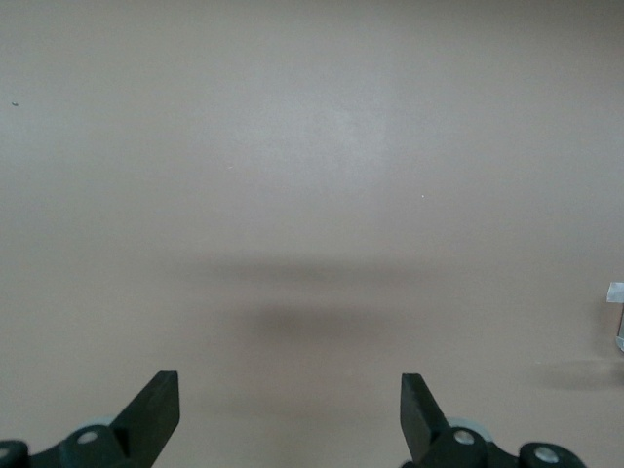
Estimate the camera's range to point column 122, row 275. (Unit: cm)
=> 55.7 centimetres
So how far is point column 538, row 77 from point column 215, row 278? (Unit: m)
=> 0.530 metres
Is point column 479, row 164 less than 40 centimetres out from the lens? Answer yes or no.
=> No
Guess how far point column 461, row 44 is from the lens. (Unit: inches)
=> 19.9 inches
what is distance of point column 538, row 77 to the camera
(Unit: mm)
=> 509 millimetres
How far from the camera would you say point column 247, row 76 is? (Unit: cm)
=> 51.6 centimetres
